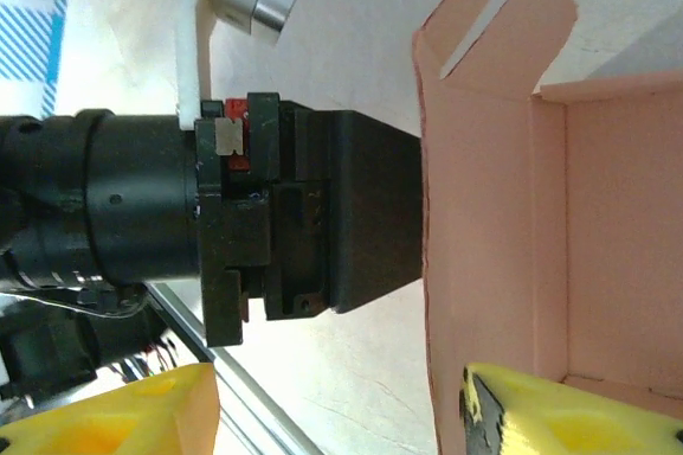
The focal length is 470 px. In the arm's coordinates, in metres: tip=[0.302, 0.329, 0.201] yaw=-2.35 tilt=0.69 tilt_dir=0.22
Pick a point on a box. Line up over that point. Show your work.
Box: pixel (568, 247)
Going straight down, the gripper lands at: (541, 244)
Gap right in the image ≈ 0.013 m
Gap up in the image ≈ 0.000 m
Image right, in the arm's axes = (cos(yaw), sin(yaw)) = (cos(-2.35), sin(-2.35)) = (-0.703, -0.711)
Image up, in the arm's axes = (-sin(yaw), cos(yaw)) = (0.711, -0.703)
Move = gap right × image right + gap up × image up = 0.013 × (-0.703, -0.711) + 0.000 × (0.711, -0.703) = (-0.009, -0.009) m
New position = tip + move = (0.302, 0.329) + (-0.009, -0.009) = (0.293, 0.320) m
Length of the move = √((-0.009)² + (-0.009)²) = 0.013 m
Lined up already (within 0.02 m)? 0.013 < 0.02, so yes
